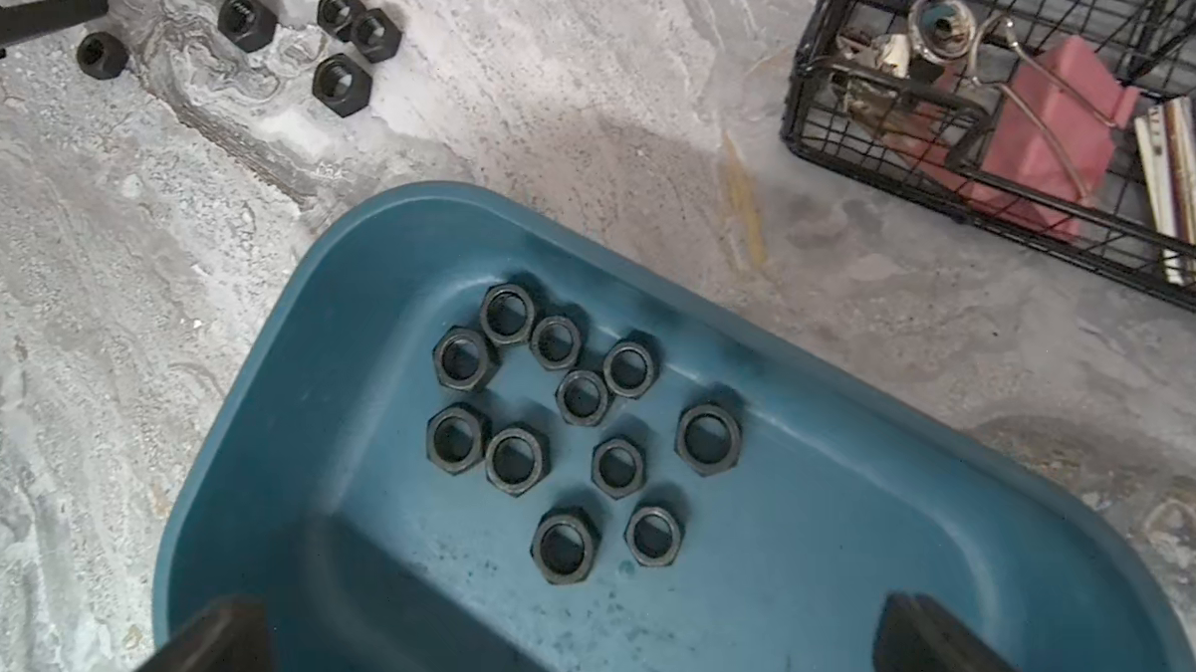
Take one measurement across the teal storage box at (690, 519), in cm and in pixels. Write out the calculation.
Actual size ≈ 23.8 cm
Edges: (168, 519), (1101, 519)
Size in the image = 1101 - 168 = 933 px
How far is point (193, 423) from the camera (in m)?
0.269
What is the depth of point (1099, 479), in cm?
20.7
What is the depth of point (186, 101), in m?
0.299
